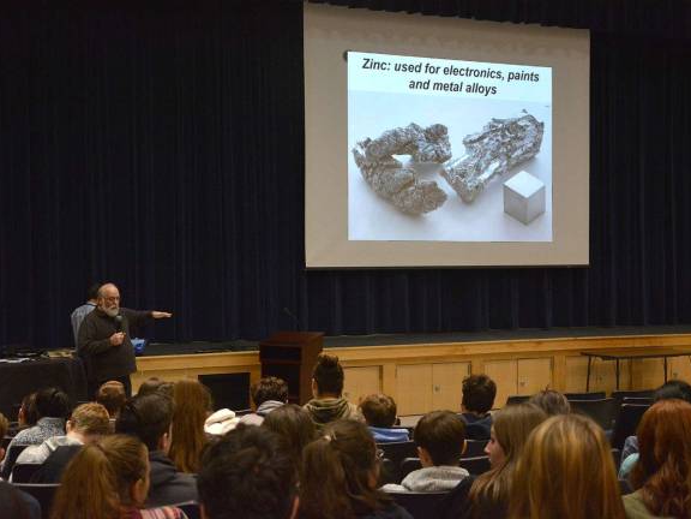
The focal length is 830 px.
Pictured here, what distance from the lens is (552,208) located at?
32.0 ft

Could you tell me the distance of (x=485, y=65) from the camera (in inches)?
372

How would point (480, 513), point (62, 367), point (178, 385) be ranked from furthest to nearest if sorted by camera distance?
point (62, 367) → point (178, 385) → point (480, 513)

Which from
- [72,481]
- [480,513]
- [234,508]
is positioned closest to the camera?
[234,508]

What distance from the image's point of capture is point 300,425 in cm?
303

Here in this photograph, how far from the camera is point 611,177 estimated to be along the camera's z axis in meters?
10.5

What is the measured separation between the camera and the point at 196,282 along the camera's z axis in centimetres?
869

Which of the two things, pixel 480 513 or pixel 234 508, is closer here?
pixel 234 508

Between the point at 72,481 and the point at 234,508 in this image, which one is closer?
the point at 234,508

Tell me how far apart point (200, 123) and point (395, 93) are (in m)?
2.12

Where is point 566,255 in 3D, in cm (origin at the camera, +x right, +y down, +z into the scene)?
(264, -5, 988)

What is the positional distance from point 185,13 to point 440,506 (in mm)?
7227

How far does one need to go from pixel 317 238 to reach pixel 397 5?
254 cm

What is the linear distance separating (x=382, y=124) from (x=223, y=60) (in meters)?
1.81

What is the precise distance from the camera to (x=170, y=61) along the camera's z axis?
856cm

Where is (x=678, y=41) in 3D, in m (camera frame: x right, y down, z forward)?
(4.35, -2.85, 10.80)

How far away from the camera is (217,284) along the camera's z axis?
877cm

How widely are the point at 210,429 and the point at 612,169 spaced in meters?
7.87

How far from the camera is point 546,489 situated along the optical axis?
1731 mm

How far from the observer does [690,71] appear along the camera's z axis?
36.0 feet

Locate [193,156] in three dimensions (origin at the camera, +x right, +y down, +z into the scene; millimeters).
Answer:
(-1574, -1064, 8656)

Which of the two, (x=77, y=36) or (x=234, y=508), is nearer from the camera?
(x=234, y=508)

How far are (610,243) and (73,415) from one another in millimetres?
8415
